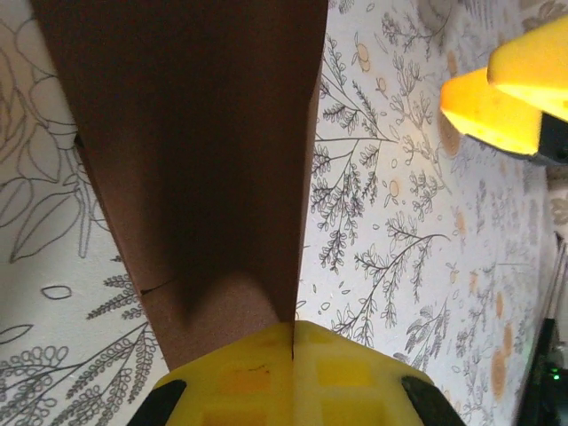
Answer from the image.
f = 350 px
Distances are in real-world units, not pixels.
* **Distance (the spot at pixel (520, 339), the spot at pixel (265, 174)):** 35 centimetres
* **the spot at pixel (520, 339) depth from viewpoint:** 34 centimetres
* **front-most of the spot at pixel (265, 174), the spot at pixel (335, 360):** the spot at pixel (335, 360)
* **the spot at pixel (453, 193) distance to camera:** 24 centimetres
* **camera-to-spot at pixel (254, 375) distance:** 7 centimetres
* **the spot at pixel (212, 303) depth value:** 10 centimetres
